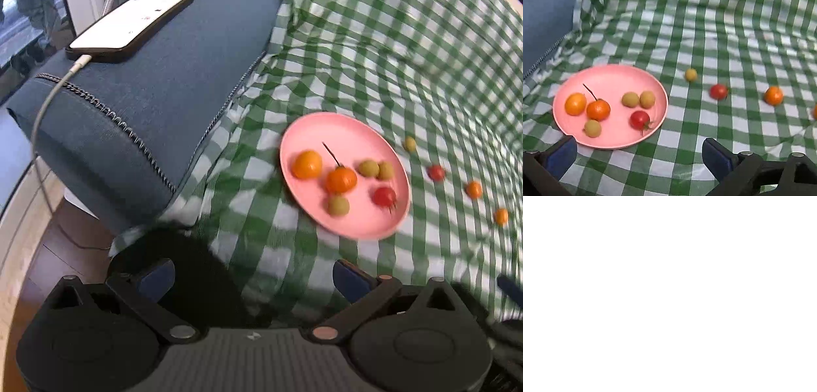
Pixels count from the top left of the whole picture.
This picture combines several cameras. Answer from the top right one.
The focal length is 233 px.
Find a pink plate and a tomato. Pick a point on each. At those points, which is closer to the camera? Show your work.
Pink plate: pixel (608, 76), depth ≈ 47.2 cm
Tomato: pixel (639, 119), depth ≈ 37.3 cm
Depths: 37.3 < 47.2
Closer: tomato
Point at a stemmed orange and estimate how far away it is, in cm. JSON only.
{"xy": [598, 110], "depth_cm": 37.3}
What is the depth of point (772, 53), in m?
0.560
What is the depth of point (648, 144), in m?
0.366
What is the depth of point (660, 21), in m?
0.657
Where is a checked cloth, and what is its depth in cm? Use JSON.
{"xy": [735, 17], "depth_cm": 67.6}
